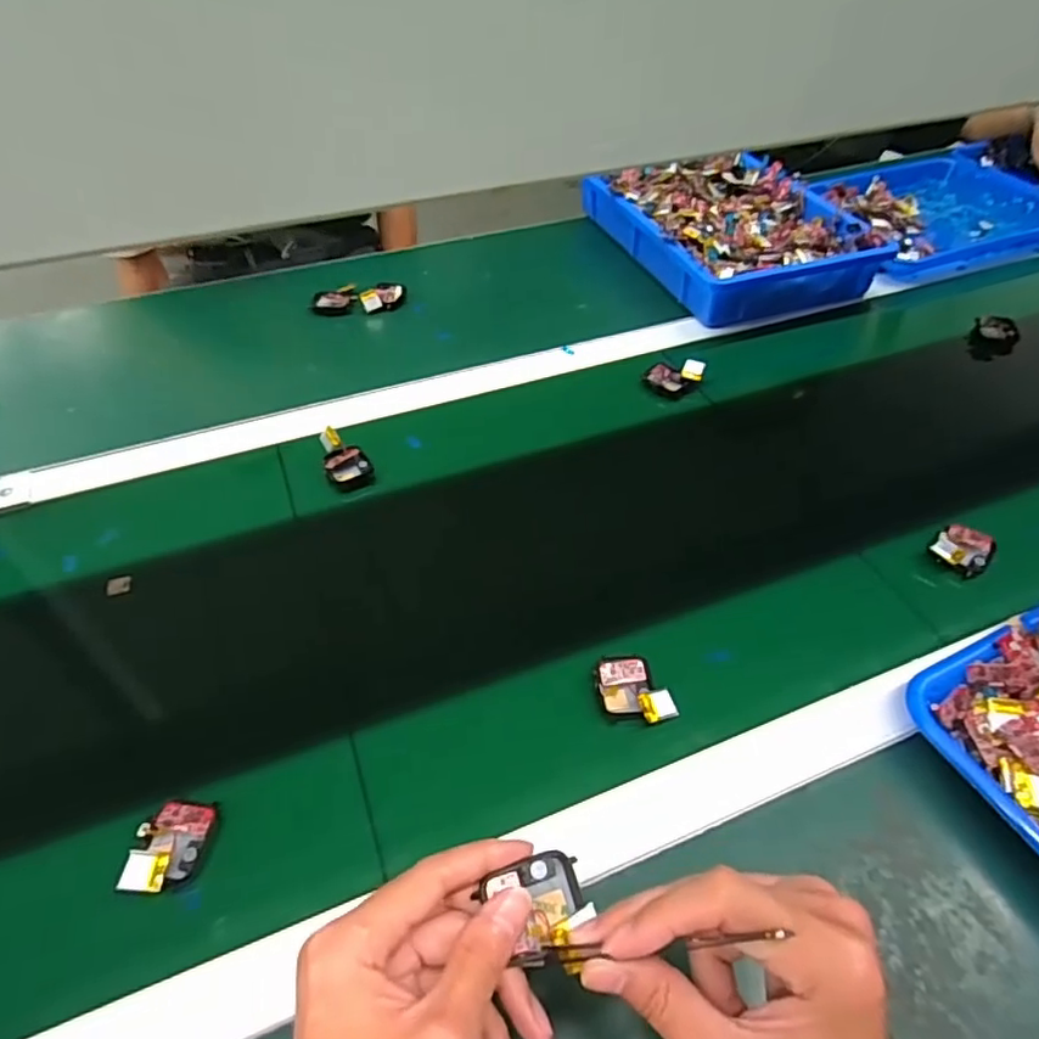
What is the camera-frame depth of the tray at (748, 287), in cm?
86.2
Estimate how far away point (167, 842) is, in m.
0.384
